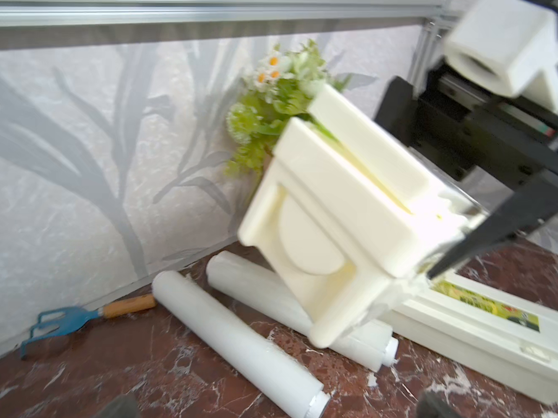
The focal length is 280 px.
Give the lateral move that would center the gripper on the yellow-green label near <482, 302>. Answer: right 0.31 meters
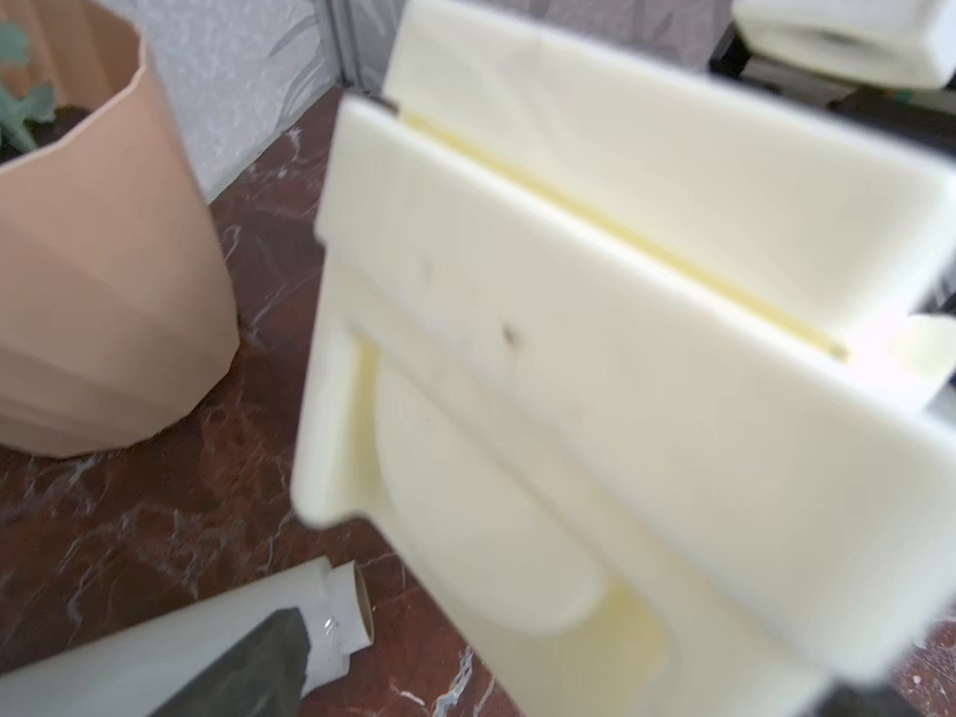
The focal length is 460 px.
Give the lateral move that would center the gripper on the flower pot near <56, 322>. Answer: left 0.22 meters
